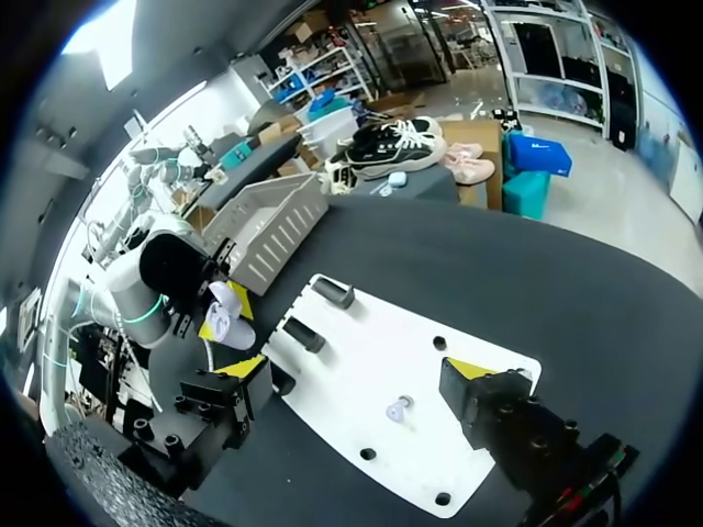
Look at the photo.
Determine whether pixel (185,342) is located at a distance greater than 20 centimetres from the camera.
Yes.
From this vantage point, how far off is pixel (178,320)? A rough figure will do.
21 centimetres.
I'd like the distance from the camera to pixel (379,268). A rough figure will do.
29 centimetres.
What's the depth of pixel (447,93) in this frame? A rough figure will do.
270 centimetres.
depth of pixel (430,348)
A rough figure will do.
20 centimetres.
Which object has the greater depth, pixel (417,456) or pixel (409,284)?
Pixel (409,284).
